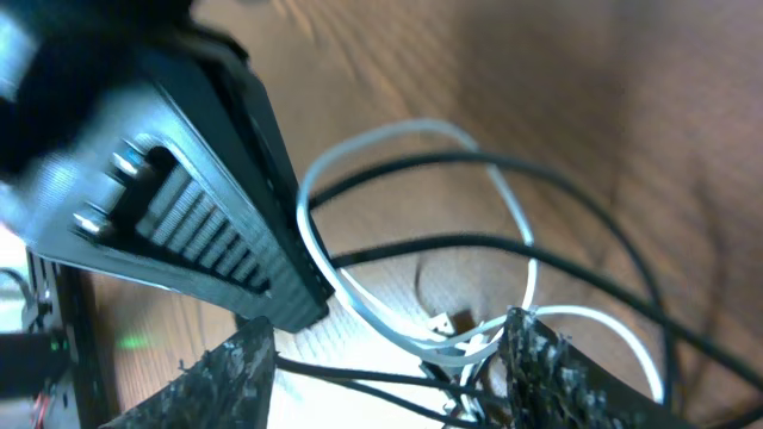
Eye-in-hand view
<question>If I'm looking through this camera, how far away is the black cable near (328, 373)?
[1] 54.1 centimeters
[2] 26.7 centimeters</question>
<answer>2</answer>
